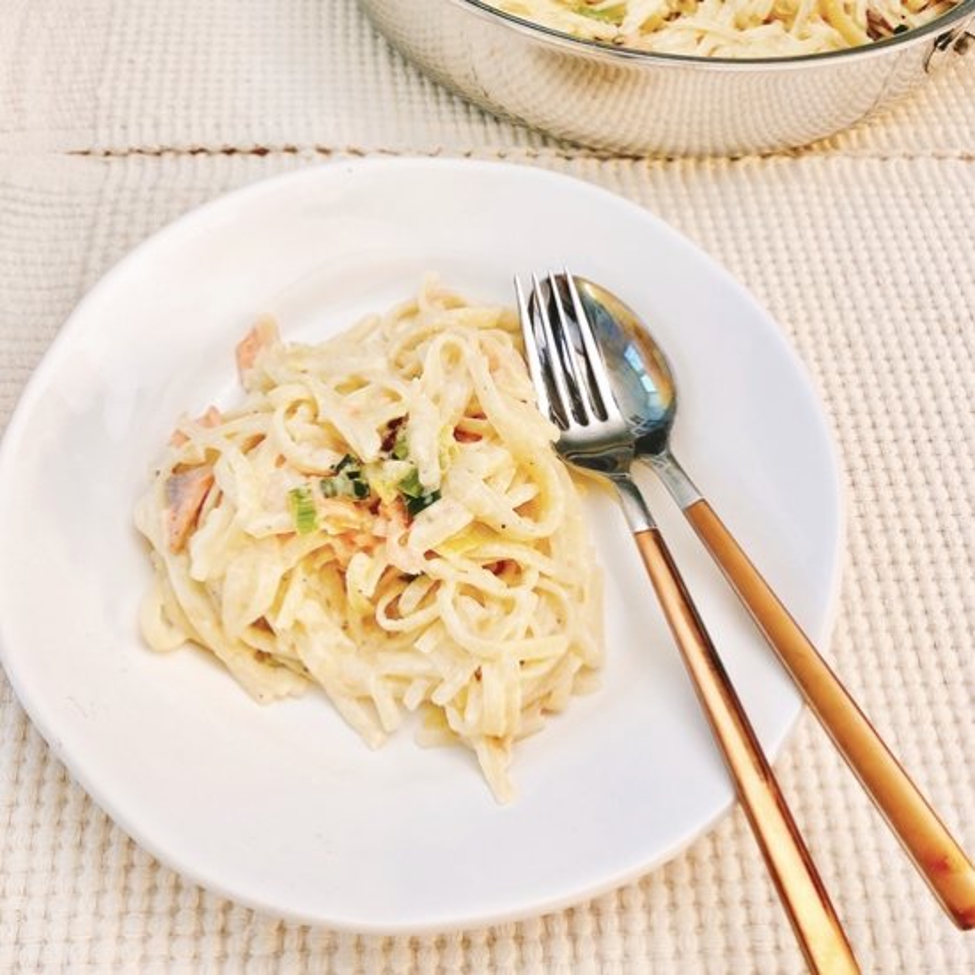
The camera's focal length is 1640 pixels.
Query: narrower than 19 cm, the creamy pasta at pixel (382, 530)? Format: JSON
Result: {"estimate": true}
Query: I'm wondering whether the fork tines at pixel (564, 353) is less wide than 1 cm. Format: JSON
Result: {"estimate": false}
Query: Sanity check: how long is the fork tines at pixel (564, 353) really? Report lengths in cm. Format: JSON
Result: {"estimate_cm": 4.5}
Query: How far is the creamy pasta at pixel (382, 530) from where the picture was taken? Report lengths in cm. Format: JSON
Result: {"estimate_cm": 43.3}
